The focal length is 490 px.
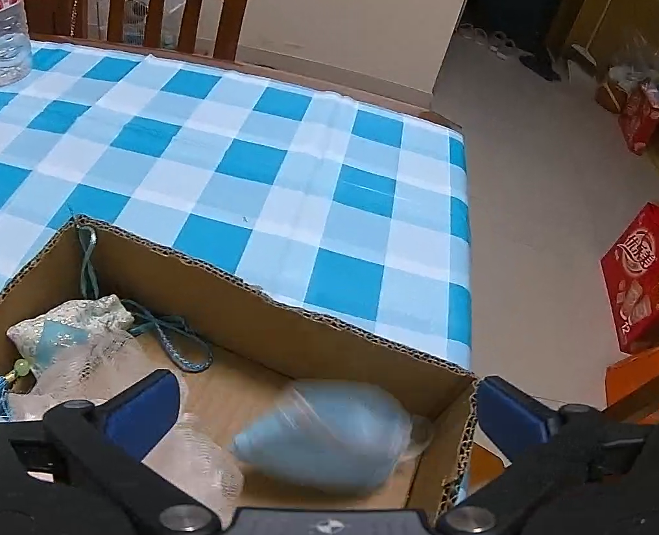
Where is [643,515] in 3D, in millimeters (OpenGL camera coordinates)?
(46, -36, -52)

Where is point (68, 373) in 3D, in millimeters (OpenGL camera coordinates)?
(-108, -44, -175)

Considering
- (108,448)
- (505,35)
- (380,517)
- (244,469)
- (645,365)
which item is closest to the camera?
(380,517)

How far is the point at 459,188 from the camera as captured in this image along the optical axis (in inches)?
18.29

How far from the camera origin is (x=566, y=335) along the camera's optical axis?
1354 millimetres

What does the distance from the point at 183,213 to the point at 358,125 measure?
0.222 m

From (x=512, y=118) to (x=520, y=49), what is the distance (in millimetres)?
1103

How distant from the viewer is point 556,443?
8.2cm

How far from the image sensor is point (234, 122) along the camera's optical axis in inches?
18.27

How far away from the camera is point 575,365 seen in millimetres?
1286

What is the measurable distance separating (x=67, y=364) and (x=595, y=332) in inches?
61.06

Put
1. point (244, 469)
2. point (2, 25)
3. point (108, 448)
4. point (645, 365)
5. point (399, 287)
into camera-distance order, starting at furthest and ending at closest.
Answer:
1. point (645, 365)
2. point (2, 25)
3. point (399, 287)
4. point (244, 469)
5. point (108, 448)

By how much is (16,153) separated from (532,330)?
1.353 meters

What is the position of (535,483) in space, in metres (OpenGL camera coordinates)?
(0.033, -0.035, -0.068)

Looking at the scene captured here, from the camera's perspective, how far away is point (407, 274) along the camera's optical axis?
376 millimetres

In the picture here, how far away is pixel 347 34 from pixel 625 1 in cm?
217.3

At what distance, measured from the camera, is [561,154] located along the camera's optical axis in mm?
2066

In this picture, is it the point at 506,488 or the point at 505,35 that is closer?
the point at 506,488

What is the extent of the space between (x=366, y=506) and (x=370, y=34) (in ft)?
6.415

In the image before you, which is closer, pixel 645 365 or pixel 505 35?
pixel 645 365

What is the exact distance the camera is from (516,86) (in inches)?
96.90

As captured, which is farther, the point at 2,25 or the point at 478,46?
the point at 478,46

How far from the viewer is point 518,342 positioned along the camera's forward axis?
51.26 inches
